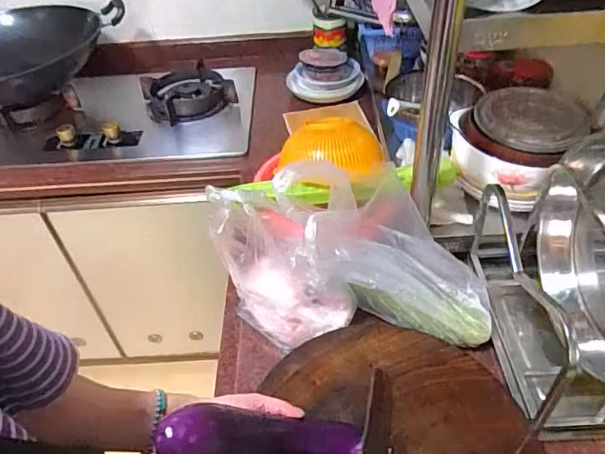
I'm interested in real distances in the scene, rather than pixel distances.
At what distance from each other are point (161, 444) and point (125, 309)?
103.2 centimetres

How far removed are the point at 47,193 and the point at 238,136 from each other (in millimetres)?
437

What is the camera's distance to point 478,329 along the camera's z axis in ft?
2.176

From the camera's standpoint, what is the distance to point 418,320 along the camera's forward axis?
674 millimetres

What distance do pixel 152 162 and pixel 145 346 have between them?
0.616m

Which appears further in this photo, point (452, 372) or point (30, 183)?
point (30, 183)

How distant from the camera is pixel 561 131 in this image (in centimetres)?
69.1

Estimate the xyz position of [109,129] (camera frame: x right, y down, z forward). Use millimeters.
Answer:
(-439, -221, 1088)

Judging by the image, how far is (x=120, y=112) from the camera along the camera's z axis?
1.346 metres

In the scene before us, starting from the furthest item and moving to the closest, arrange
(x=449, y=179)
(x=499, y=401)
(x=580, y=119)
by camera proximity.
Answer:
(x=449, y=179)
(x=580, y=119)
(x=499, y=401)

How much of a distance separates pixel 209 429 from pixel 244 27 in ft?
3.865

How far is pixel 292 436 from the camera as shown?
488 millimetres

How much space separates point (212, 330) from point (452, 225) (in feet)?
2.873

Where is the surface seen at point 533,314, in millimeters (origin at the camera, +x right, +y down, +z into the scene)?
(352, 133, 729)

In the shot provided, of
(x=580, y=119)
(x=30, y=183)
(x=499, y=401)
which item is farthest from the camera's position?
(x=30, y=183)

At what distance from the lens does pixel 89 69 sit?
137.3 centimetres

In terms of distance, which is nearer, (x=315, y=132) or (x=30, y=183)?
(x=315, y=132)

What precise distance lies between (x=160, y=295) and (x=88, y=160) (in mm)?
462

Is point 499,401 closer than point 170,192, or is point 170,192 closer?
point 499,401

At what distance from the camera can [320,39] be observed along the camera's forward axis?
128.9 centimetres

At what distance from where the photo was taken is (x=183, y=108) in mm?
1170

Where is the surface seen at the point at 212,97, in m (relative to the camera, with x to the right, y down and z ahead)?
(-0.221, -0.317, 1.174)

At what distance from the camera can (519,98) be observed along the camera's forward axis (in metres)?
0.775
